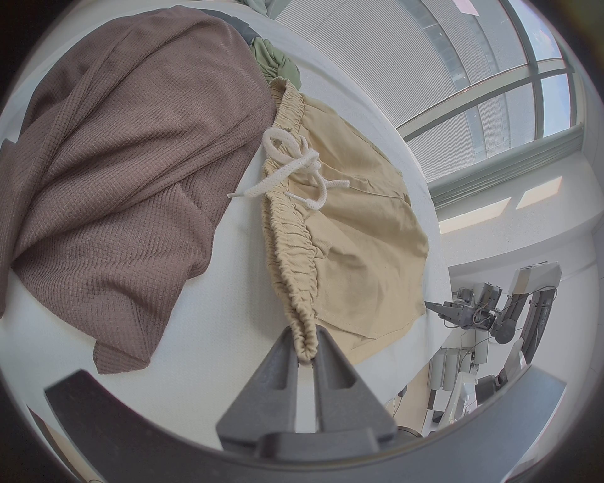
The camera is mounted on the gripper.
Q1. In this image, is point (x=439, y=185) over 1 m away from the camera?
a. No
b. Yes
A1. b

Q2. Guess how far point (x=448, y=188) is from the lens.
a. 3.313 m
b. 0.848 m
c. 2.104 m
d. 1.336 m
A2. d

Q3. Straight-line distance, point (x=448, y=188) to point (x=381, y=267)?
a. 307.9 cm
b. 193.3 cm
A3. b

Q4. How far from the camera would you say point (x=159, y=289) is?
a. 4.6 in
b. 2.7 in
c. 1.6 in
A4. b

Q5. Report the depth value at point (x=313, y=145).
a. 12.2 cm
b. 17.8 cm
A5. b

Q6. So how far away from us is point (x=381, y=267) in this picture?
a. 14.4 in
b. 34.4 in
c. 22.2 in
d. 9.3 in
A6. d

